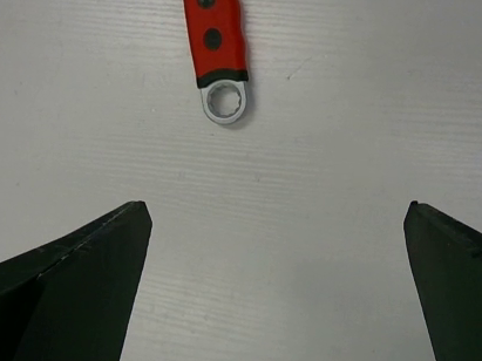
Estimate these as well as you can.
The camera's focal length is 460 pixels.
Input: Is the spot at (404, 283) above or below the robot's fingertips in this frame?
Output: Below
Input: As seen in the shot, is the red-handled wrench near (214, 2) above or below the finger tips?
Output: Above
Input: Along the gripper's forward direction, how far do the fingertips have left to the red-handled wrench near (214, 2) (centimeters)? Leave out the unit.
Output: 17.9
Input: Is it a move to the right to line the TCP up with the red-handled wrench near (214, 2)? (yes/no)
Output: No
